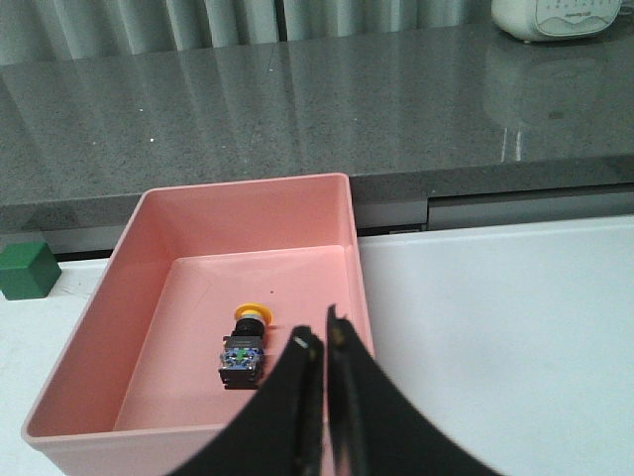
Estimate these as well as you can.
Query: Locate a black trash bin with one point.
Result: Not in frame
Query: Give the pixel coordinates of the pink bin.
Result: 88,327
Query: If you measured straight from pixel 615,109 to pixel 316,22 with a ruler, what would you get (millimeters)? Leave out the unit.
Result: 659
